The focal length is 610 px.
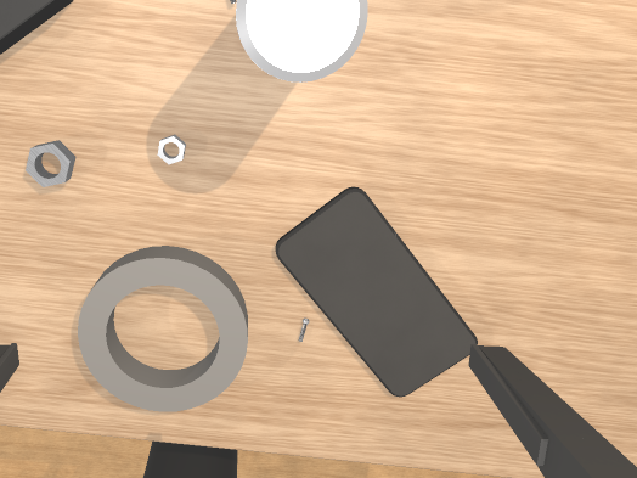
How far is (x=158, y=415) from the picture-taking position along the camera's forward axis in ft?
1.455

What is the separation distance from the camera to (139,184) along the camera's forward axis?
38.9 cm

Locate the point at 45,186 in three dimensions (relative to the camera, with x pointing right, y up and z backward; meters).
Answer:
(-0.173, 0.033, -0.369)

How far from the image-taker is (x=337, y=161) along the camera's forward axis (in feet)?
1.305

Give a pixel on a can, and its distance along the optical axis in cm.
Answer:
[302,12], 24.1 cm

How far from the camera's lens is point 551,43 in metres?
0.389

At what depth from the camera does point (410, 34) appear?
1.241 feet

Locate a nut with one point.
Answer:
[165, 155]

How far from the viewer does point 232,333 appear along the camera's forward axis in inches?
15.84

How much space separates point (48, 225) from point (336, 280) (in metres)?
0.197

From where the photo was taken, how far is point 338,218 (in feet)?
1.317

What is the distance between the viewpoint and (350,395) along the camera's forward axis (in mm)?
453

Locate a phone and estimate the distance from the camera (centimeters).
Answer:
[376,292], 42.0 centimeters

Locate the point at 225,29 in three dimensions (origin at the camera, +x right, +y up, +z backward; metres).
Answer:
(-0.056, 0.127, -0.365)
